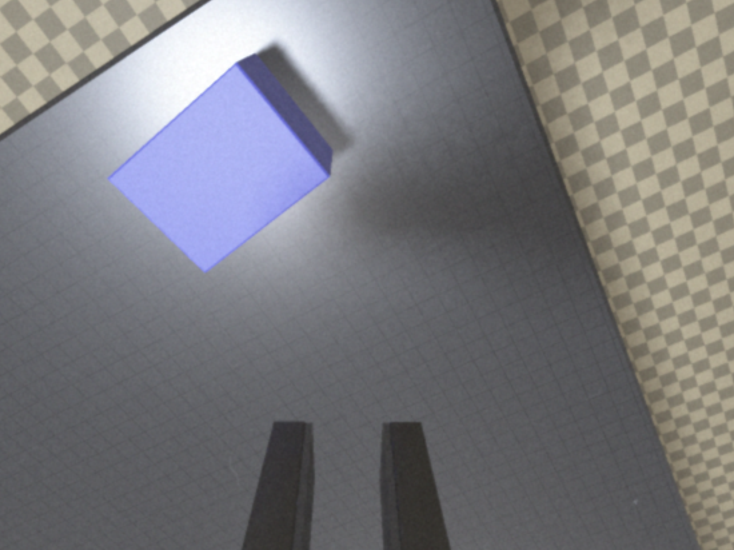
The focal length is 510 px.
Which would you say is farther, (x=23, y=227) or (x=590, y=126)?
(x=590, y=126)

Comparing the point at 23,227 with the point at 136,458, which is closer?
the point at 23,227

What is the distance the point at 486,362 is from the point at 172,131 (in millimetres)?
140

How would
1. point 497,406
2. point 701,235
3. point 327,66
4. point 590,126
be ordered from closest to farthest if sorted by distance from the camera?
1. point 327,66
2. point 497,406
3. point 590,126
4. point 701,235

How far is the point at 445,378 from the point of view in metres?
0.204

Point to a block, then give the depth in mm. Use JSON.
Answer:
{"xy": [227, 164], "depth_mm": 132}

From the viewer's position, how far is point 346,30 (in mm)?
145

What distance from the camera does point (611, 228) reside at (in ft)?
2.867

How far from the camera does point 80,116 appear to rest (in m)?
0.153

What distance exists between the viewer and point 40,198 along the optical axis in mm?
164

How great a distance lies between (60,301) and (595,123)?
0.801 m

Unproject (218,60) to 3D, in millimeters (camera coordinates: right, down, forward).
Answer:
(-43, -62, 147)

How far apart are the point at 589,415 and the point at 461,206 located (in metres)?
0.112

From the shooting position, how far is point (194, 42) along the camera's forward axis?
0.145 meters

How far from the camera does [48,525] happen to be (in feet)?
0.779

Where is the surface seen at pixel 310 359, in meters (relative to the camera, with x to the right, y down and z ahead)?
(-0.022, 0.033, 0.198)

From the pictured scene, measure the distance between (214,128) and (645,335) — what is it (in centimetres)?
103.4

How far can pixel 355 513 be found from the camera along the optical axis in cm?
24.0
